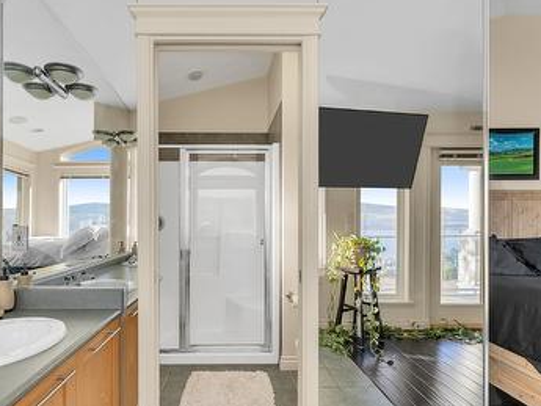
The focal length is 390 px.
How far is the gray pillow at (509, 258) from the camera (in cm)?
276.6
